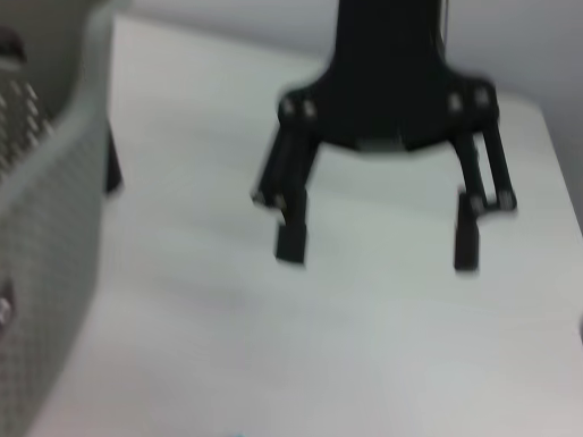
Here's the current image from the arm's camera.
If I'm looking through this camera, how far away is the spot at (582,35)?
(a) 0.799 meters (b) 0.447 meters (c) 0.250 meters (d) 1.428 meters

a

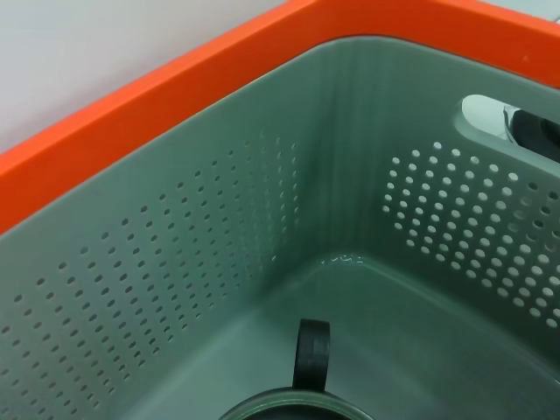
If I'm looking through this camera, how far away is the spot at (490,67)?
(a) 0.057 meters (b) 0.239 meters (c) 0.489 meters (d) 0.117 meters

b

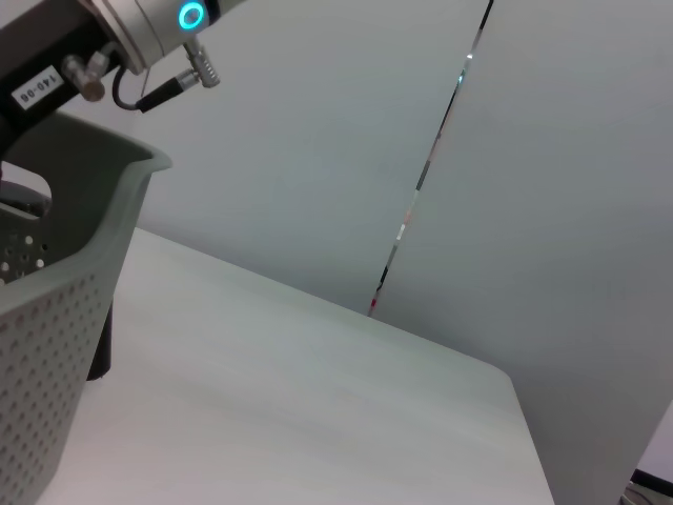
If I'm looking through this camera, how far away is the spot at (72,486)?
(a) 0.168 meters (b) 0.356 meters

b

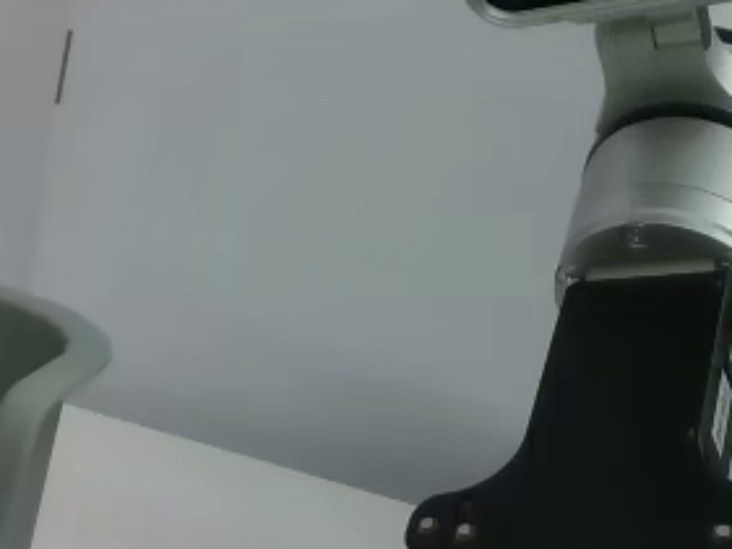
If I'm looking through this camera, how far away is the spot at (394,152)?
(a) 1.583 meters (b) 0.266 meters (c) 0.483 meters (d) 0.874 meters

d

